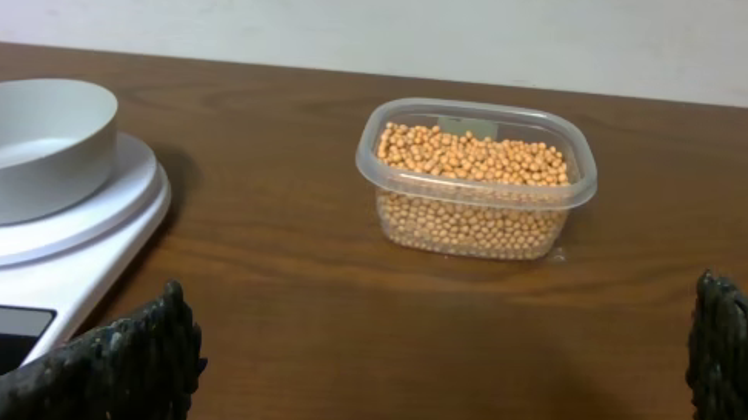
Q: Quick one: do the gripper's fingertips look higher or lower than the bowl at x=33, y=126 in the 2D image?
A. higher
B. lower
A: B
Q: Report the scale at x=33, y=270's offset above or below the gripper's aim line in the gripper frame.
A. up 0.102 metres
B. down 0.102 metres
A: B
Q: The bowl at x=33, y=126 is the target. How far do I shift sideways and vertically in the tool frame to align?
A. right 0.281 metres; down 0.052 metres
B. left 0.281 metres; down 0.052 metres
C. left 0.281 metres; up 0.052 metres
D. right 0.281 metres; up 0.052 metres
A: B
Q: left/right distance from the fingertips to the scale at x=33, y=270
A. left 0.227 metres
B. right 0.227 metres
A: A
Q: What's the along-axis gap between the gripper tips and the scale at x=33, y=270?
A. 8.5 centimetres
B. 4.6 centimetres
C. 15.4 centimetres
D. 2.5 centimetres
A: C
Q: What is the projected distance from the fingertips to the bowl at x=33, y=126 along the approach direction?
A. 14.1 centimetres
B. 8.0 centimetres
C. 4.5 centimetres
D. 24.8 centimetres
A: D
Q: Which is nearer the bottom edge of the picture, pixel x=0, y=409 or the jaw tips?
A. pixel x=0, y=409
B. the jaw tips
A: A
